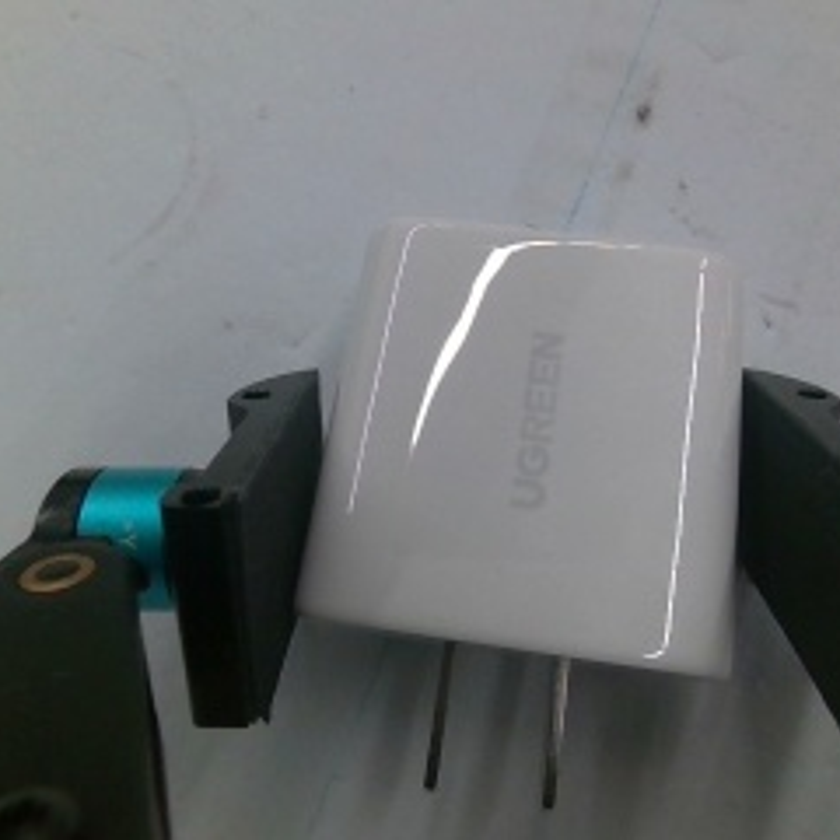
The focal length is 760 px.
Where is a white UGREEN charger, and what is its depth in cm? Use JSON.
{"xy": [526, 502], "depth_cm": 7.3}
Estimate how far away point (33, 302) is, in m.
0.119
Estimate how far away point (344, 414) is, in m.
0.080
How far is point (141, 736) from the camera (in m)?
0.047
